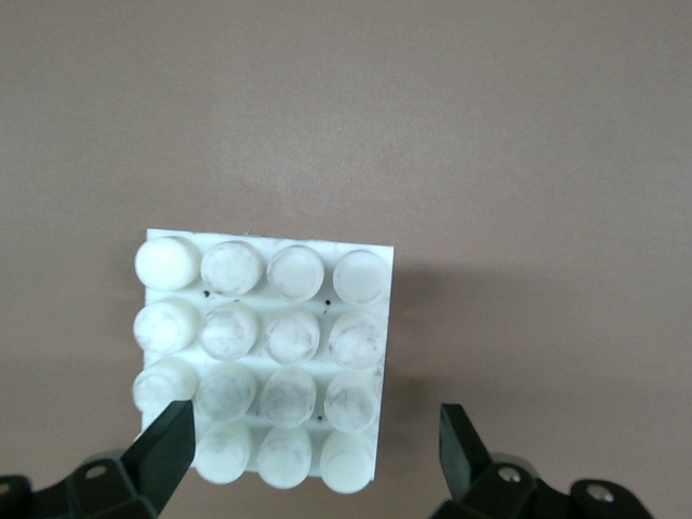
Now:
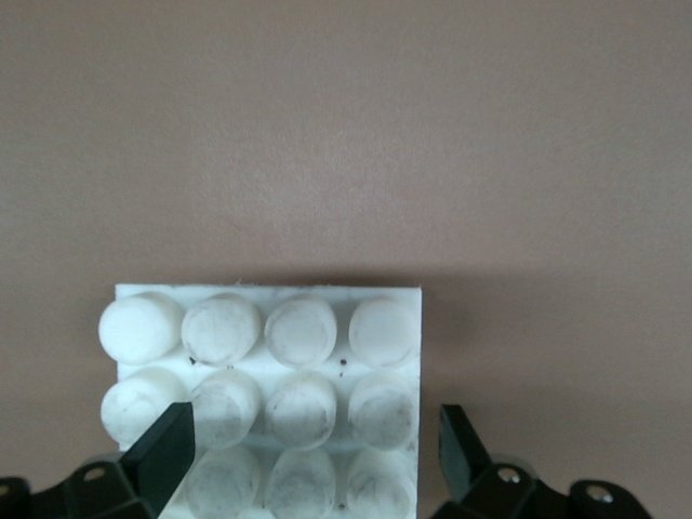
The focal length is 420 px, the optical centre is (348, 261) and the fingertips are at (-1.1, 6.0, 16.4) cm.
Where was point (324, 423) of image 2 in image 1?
[309, 345]
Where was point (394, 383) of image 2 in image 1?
[366, 317]
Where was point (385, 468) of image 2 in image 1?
[355, 382]
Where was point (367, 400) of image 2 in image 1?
[344, 329]
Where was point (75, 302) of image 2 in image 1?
[112, 241]
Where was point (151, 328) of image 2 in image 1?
[177, 263]
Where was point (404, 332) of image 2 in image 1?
[377, 278]
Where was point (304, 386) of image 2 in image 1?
[295, 315]
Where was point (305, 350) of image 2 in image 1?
[298, 287]
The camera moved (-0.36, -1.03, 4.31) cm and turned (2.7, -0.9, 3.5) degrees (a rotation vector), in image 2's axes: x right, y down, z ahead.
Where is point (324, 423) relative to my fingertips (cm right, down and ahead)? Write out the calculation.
In image 1: (309, 345)
Lens distortion: small
With the camera's turn undone = (309, 345) rotated by (-2.7, 0.9, -3.5) degrees = (321, 368)
Shift in y = 368 - 423 = -55 px
Pixels from centre = 368 - 261 = 107 px
Depth = (focal length × move down - pixels from centre × move ahead) / shift = (420 × (-1.03) - 107 × 4.31) / (-55) = (-432.6 - 461.17) / (-55) = -893.77 / (-55) = 16.3 cm
Right of the camera = (x - centre x) × depth / focal length = (324 - 348) × 16.3 / 420 = -0.9 cm
Down from the camera = (y - centre y) × depth / focal length = (423 - 261) × 16.3 / 420 = 6.3 cm
Offset = (right, down, depth) - fingertips = (-0.9, 6.3, 16.3) - (-1.1, 6.0, 16.4) = (0.2, 0.3, -0.1) cm
Between the fingers? yes
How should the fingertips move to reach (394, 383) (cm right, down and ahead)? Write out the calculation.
In image 1: (366, 317)
Lens distortion: small
With the camera's turn undone = (366, 317) rotated by (-2.7, 0.9, -3.5) degrees = (377, 336)
Shift in y = 336 - 383 = -47 px
Pixels from centre = 336 - 261 = 75 px
Depth = (focal length × move down - pixels from centre × move ahead) / shift = (420 × (-1.03) - 75 × 4.31) / (-47) = (-432.6 - 323.25) / (-47) = -755.85 / (-47) = 16.1 cm
Right of the camera = (x - centre x) × depth / focal length = (394 - 348) × 16.1 / 420 = 1.8 cm
Down from the camera = (y - centre y) × depth / focal length = (383 - 261) × 16.1 / 420 = 4.7 cm
Offset = (right, down, depth) - fingertips = (1.8, 4.7, 16.1) - (-1.1, 6.0, 16.4) = (2.9, -1.3, -0.3) cm
Between the fingers? maybe
